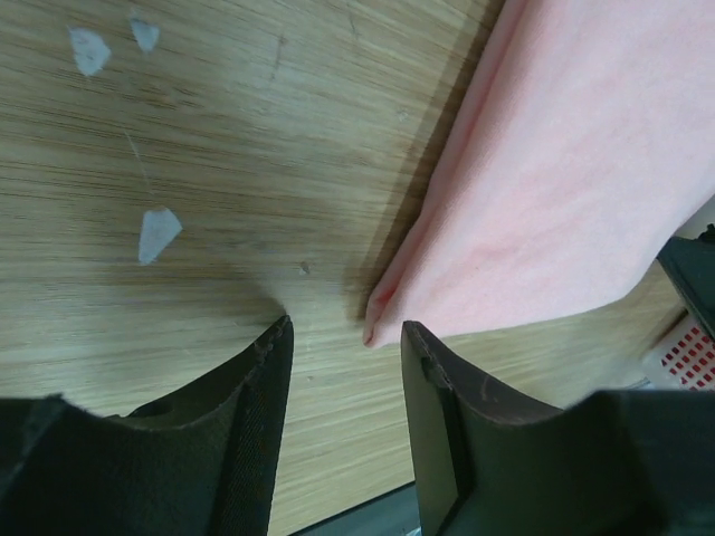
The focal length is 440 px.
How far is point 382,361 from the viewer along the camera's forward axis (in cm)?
20.3

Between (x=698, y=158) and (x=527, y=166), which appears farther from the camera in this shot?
(x=698, y=158)

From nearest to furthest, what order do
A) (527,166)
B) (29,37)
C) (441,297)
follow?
1. (29,37)
2. (527,166)
3. (441,297)

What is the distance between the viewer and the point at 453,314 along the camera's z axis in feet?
0.557

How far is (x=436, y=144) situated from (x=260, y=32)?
0.212ft

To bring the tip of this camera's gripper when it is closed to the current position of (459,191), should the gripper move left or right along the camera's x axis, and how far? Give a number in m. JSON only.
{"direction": "right", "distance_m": 0.033}

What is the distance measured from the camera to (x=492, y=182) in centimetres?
13.2

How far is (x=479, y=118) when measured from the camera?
0.394 feet

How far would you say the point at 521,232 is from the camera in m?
0.156

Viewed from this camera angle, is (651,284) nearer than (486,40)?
No

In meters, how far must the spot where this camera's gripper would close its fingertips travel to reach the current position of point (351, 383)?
0.061

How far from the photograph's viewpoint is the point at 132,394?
133 millimetres

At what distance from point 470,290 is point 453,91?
72mm

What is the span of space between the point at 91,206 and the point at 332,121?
0.194 ft

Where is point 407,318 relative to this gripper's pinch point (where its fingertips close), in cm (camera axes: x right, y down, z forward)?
(2.1, -0.1, 1.1)

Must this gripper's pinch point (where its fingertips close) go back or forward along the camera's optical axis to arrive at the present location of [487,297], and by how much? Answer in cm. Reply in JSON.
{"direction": "forward", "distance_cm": 2.3}

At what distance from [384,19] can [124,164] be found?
2.65 inches

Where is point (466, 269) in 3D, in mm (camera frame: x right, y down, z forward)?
(38, 0, 154)

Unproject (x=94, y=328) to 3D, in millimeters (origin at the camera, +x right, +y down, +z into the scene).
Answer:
(-68, 15, 112)

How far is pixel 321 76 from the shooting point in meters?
0.103

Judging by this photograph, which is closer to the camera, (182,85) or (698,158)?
(182,85)

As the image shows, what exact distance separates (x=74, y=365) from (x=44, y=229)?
0.142 ft

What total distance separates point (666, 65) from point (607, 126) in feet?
0.082

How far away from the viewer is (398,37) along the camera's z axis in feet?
0.351

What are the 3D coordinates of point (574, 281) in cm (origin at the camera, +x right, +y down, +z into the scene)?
(9.9, 0.5, 19.9)

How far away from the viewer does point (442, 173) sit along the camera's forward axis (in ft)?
0.438

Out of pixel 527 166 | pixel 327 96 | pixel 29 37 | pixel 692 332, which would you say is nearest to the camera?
pixel 29 37
